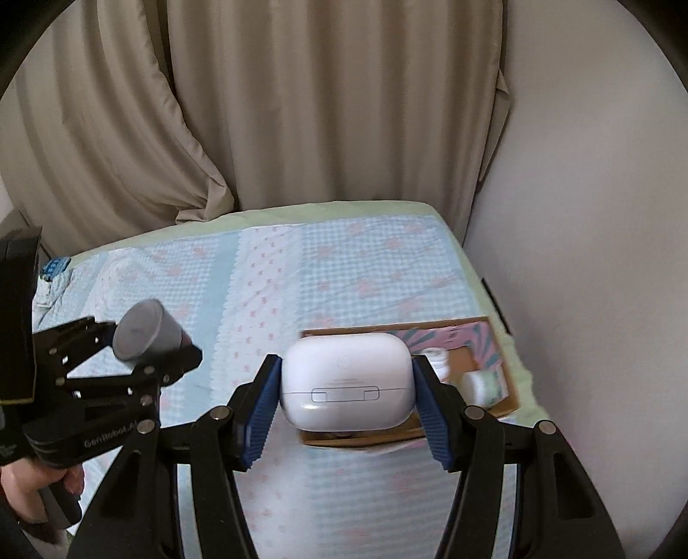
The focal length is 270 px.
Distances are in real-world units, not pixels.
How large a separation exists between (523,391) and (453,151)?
2.327ft

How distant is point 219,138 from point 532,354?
1104 millimetres

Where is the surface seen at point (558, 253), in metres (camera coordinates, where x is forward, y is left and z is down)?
(0.458, -0.498, -0.095)

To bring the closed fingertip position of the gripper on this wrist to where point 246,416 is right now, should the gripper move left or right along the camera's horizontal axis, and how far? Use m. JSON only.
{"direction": "left", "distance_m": 0.031}

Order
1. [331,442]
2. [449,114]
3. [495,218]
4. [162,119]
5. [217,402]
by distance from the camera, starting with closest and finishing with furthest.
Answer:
1. [331,442]
2. [217,402]
3. [162,119]
4. [449,114]
5. [495,218]

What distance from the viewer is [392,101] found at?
612 mm

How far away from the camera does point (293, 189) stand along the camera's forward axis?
31.93 inches

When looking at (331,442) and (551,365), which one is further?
(551,365)

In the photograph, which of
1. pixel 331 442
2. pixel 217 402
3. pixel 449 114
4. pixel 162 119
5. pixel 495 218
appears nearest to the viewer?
pixel 331 442

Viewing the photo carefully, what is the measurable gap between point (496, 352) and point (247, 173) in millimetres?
802

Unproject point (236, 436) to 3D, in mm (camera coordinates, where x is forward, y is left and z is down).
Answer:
(64, 31, 41)

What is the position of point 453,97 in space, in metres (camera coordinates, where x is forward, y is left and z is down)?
(0.557, -0.317, -0.568)

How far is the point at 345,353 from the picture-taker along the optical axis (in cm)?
11.3

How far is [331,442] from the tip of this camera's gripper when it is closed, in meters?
0.220

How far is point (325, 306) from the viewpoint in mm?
538

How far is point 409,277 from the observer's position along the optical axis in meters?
0.578

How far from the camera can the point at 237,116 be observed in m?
0.569

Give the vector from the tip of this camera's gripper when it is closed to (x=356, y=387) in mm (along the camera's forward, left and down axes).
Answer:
(-28, -4, 1)

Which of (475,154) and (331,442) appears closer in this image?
(331,442)

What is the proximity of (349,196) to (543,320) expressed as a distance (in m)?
0.729

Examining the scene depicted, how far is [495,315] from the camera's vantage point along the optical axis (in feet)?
1.766

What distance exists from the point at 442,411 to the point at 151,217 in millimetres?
1139

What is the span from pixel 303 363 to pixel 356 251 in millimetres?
544

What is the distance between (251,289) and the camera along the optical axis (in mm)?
574

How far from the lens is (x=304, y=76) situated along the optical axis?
1.685ft

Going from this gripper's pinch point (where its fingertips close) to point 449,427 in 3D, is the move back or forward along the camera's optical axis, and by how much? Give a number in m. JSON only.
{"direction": "back", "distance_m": 0.064}

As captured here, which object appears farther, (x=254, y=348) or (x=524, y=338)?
(x=524, y=338)
